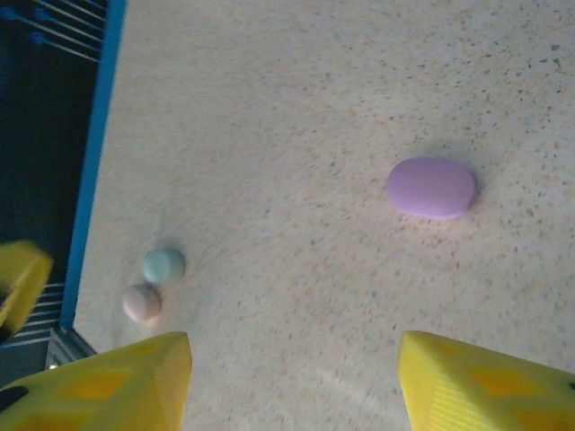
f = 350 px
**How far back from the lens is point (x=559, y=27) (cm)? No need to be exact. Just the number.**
22

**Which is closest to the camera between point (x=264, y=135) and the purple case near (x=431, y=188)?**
purple case near (x=431, y=188)

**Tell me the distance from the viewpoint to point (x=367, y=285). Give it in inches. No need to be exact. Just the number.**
11

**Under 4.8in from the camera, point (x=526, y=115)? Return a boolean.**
False

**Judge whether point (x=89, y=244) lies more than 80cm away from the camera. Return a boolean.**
False

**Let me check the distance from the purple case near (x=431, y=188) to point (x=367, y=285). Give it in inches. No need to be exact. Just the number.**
4

